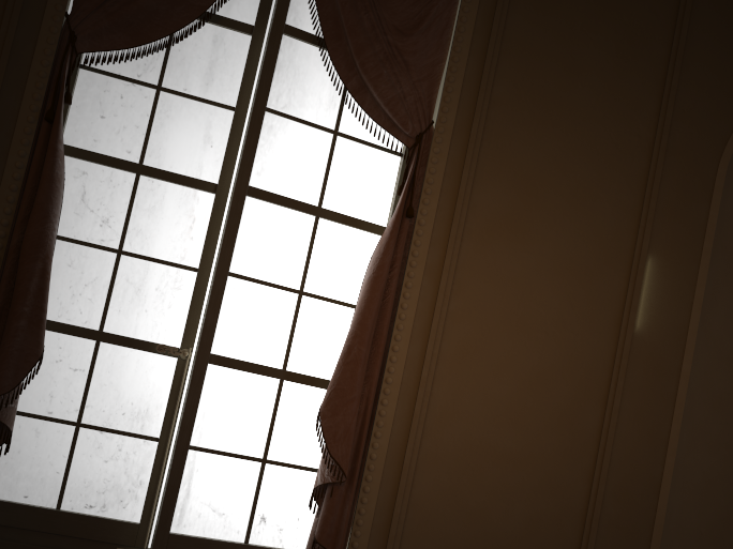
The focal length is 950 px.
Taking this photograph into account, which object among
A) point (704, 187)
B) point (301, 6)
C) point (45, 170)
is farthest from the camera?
point (301, 6)

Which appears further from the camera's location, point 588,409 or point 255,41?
point 255,41

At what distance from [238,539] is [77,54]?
1.76 meters

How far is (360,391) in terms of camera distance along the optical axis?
3254 mm

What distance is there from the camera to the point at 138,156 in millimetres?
3537

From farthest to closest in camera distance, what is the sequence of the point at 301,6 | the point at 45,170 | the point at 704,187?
the point at 301,6 > the point at 704,187 > the point at 45,170

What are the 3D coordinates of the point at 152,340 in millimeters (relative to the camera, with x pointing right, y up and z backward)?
(-768, -242, -3465)

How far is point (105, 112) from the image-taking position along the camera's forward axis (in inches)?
139

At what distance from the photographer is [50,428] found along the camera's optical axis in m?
3.36

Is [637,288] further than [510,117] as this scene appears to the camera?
No

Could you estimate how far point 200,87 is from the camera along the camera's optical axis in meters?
3.62

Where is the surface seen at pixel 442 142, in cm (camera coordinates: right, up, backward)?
(28, 48, -349)

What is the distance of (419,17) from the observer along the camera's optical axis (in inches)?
140

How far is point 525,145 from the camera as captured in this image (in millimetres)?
3474

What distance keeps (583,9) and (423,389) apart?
152 cm

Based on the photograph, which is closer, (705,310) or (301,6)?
(705,310)

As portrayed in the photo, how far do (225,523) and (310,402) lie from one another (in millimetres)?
529

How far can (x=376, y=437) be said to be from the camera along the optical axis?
10.8ft

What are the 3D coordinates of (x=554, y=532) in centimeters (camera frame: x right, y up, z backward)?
(65, -89, -319)

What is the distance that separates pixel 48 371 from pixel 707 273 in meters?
2.33

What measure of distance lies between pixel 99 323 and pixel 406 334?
3.59 ft

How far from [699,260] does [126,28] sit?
2.12 meters

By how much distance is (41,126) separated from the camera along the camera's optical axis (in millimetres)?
3206
